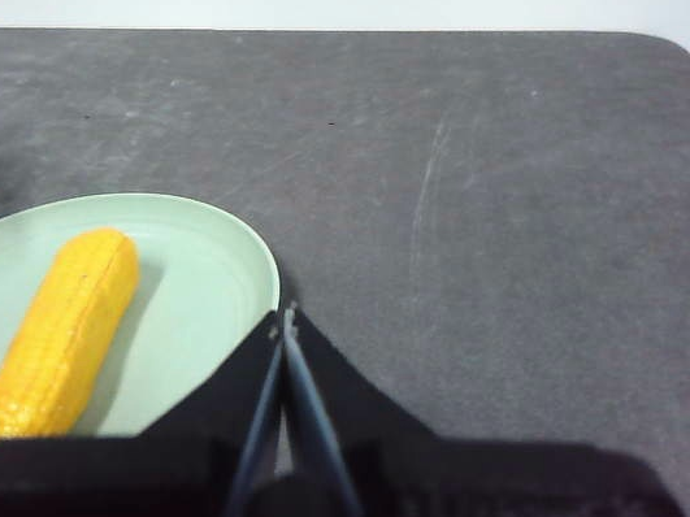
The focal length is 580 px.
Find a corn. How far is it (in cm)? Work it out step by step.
Pixel: (42, 389)
Edges: (23, 322), (103, 358)
Span in pixels = √((103 − 23)² + (358 − 322)²) = 88 px
True span ≈ 3.8 cm
Depth = focal length × true span ÷ span in pixels = 580 × 3.8 ÷ 88 = 25.0 cm
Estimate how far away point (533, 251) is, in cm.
35.4
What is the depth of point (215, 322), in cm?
30.5
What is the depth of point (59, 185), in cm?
44.3
